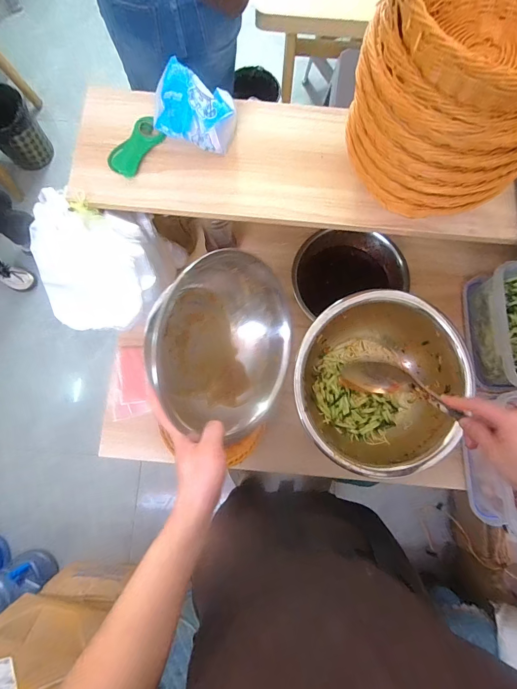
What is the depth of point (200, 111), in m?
0.441
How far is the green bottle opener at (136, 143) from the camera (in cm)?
50.3
